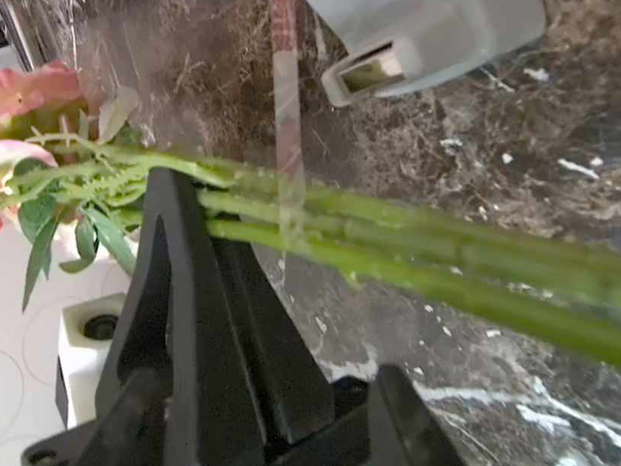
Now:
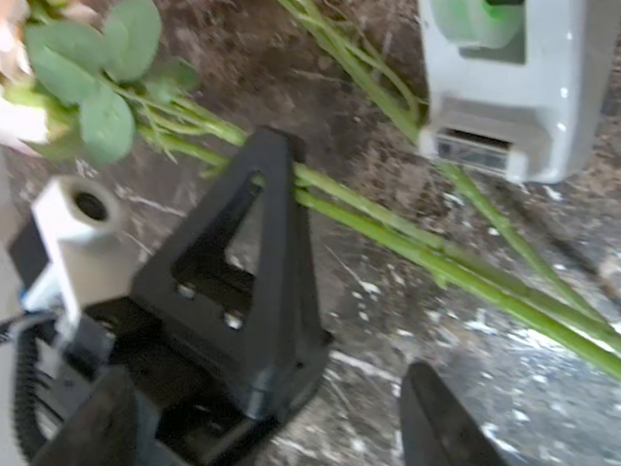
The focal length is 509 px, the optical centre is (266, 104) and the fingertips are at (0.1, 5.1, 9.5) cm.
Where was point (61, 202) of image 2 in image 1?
[65, 335]
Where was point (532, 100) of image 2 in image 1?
out of view
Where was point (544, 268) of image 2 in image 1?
[579, 174]
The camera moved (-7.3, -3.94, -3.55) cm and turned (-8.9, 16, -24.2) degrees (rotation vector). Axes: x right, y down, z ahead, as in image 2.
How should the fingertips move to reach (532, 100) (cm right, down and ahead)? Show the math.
In image 1: out of view, so can't triangulate
Depth by eye ≈ 16.7 cm
Right of the camera = (x − centre x) × depth ÷ focal length = (532 − 266) × 16.7 ÷ 509 = 8.7 cm
Down from the camera = (y − centre y) × depth ÷ focal length = (100 − 104) × 16.7 ÷ 509 = -0.1 cm
From the fingertips = (right, down, depth) − fingertips = (8.7, -0.1, 16.7) − (0.1, 5.1, 9.5) = (8.6, -5.2, 7.2) cm
Between the fingers? no
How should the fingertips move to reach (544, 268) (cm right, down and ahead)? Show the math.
In image 1: (579, 174)
Lens distortion: small
With the camera's turn undone = (579, 174) rotated by (8.9, -16, 24.2) degrees = (375, 172)
Parallax in x = 375 − 544 = -169 px
Pixels from centre = 375 − 266 = 109 px
Depth = (focal length × move right − pixels from centre × move ahead) ÷ parallax = (509 × (-7.3) − 109 × (-3.55)) ÷ (-169) = (-3715.7 − (-386.95)) ÷ (-169) = -3328.75 ÷ (-169) = 19.7 cm
Right of the camera ≈ 10.8 cm
Down from the camera ≈ 5.9 cm
From the fingertips = (right, down, depth) − fingertips = (10.8, 5.9, 19.7) − (0.1, 5.1, 9.5) = (10.7, 0.8, 10.2) cm
Between the fingers? no
